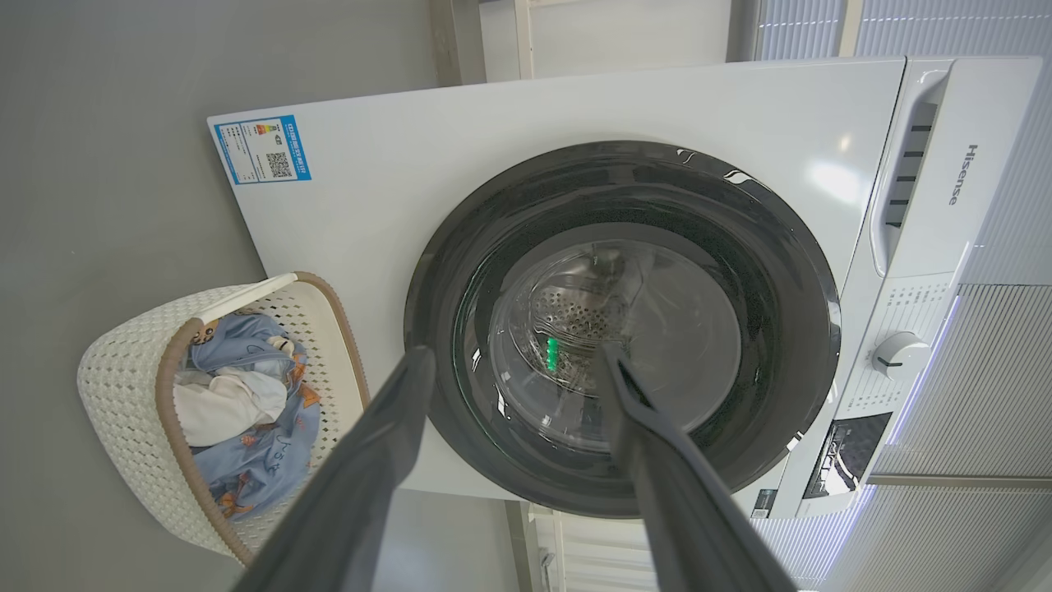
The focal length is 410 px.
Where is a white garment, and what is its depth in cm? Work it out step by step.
Position in the image: (228, 401)
Endpoints: (228, 367), (233, 437)
Size in pixels = √((233 - 228)² + (437 - 367)²) = 70 px
Real size ≈ 7.0 cm
Distance from the camera = focal length × real size / size in pixels = 410 × 7.0 / 70 = 41.0 cm
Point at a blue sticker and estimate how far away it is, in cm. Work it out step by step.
Position in the image: (260, 145)
Endpoints: (258, 119), (266, 181)
Size in pixels = √((266 - 258)² + (181 - 119)²) = 63 px
Real size ≈ 6.5 cm
Distance from the camera = focal length × real size / size in pixels = 410 × 6.5 / 63 = 42.3 cm
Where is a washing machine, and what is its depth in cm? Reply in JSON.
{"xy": [717, 216], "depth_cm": 36.1}
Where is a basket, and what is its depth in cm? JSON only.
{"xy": [129, 363], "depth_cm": 31.0}
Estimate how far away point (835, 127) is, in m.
0.321
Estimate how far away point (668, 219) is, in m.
0.383
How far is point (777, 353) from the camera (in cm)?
41.4
